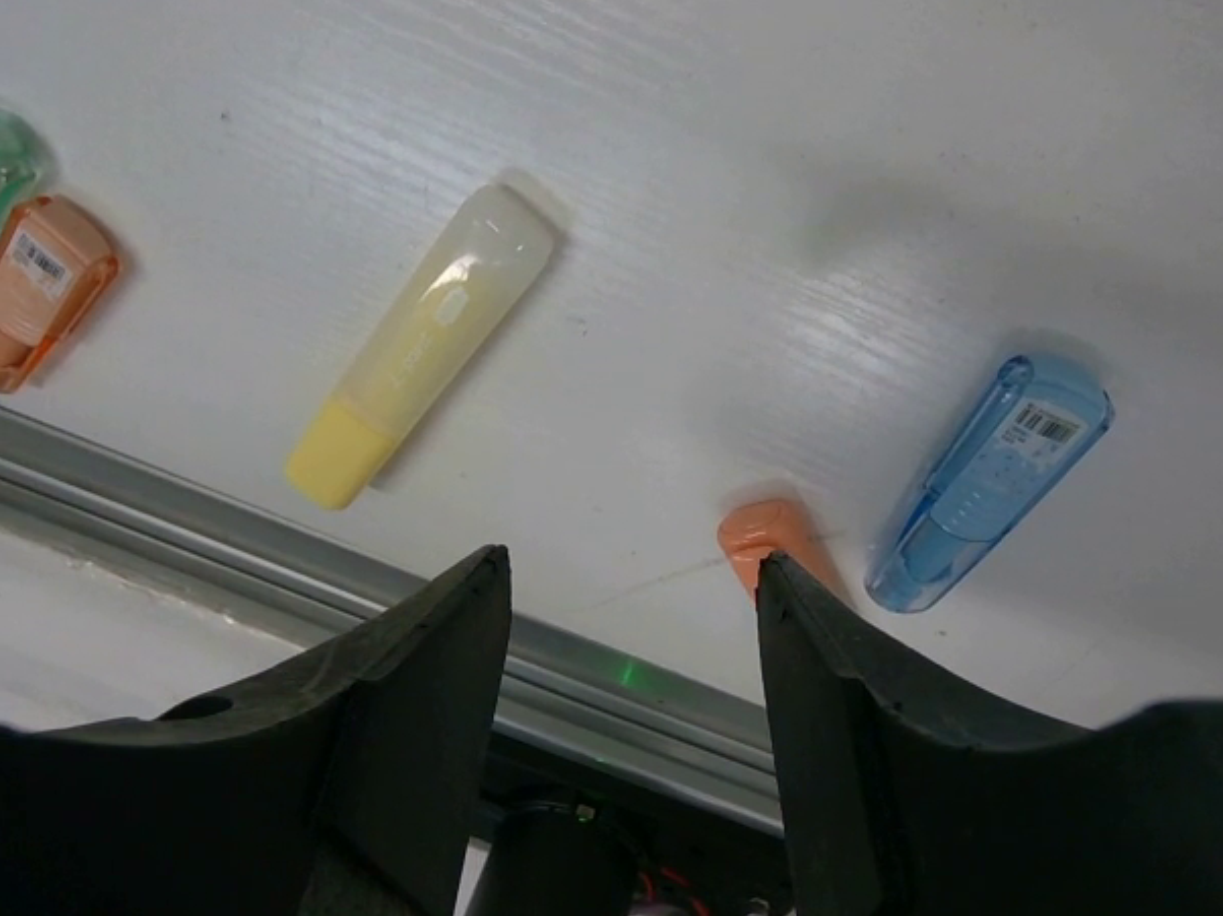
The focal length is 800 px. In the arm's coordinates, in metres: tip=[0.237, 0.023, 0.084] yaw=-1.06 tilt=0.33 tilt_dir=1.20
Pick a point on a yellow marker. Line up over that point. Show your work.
Yellow marker: pixel (492, 250)
Where the gripper would land: (702, 376)
Gap right in the image ≈ -0.050 m
Gap up in the image ≈ 0.034 m
Image right, in the arm's axes = (cos(yaw), sin(yaw)) = (cos(-1.06), sin(-1.06)) = (0.489, -0.872)
Image up, in the arm's axes = (-sin(yaw), cos(yaw)) = (0.872, 0.489)
Move = gap right × image right + gap up × image up = -0.050 × (0.489, -0.872) + 0.034 × (0.872, 0.489) = (0.005, 0.060) m
Goal = tip + move = (0.237, 0.023) + (0.005, 0.060) = (0.242, 0.083) m
Distance to move = √(0.005² + 0.060²) = 0.060 m
Lined up before the move (within 0.02 m)? 0.060 ≥ 0.02, so no
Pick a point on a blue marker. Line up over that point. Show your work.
Blue marker: pixel (1043, 413)
Where the gripper would land: (702, 376)
Gap right in the image ≈ 0.080 m
Gap up in the image ≈ 0.008 m (measured parallel to the ground, though from here the point appears below the landing spot)
Image right, in the arm's axes = (cos(yaw), sin(yaw)) = (cos(-1.06), sin(-1.06)) = (0.489, -0.872)
Image up, in the arm's axes = (-sin(yaw), cos(yaw)) = (0.872, 0.489)
Move = gap right × image right + gap up × image up = 0.080 × (0.489, -0.872) + 0.008 × (0.872, 0.489) = (0.046, -0.066) m
Goal = tip + move = (0.237, 0.023) + (0.046, -0.066) = (0.283, -0.043) m
Distance to move = √(0.046² + (-0.066)²) = 0.080 m
Lined up before the move (within 0.02 m)? 0.080 ≥ 0.02, so no
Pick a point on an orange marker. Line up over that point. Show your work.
Orange marker: pixel (754, 531)
Where the gripper would land: (702, 376)
Gap right in the image ≈ 0.018 m
Gap up in the image ≈ -0.040 m
Image right, in the arm's axes = (cos(yaw), sin(yaw)) = (cos(-1.06), sin(-1.06)) = (0.489, -0.872)
Image up, in the arm's axes = (-sin(yaw), cos(yaw)) = (0.872, 0.489)
Move = gap right × image right + gap up × image up = 0.018 × (0.489, -0.872) + (-0.040) × (0.872, 0.489) = (-0.026, -0.035) m
Goal = tip + move = (0.237, 0.023) + (-0.026, -0.035) = (0.211, -0.012) m
Distance to move = √((-0.026)² + (-0.035)²) = 0.044 m
Lined up before the move (within 0.02 m)? 0.044 ≥ 0.02, so no
